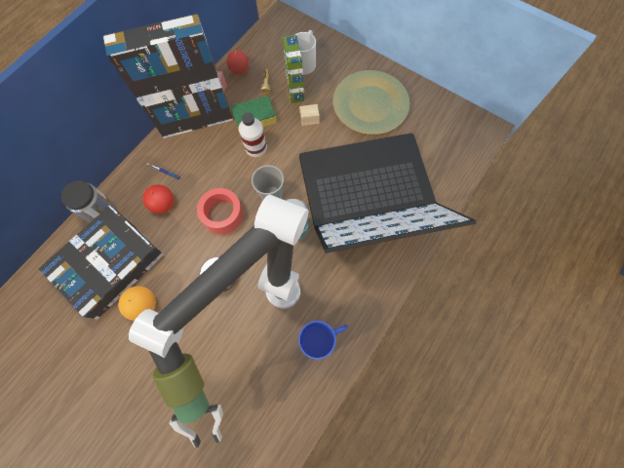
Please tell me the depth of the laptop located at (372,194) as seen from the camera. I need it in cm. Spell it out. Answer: ninety-nine centimetres
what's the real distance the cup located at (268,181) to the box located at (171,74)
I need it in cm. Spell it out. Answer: thirty-three centimetres
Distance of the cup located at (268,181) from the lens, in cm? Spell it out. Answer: ninety-nine centimetres
